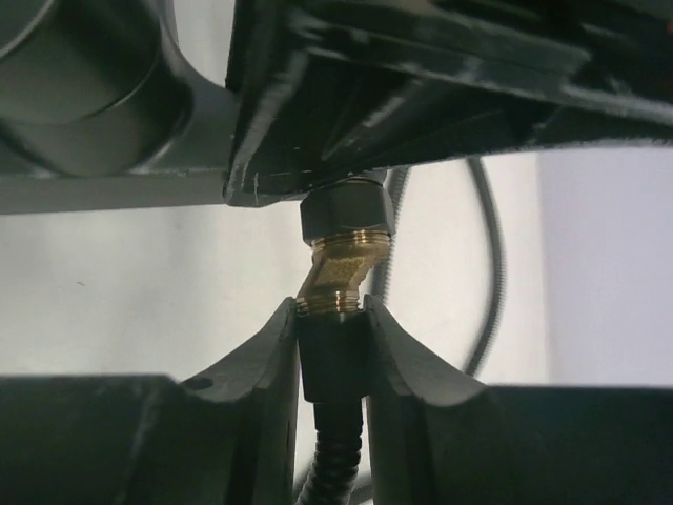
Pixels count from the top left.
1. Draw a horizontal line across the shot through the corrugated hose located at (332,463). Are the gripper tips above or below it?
above
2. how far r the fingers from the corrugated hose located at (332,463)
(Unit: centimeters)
5.3
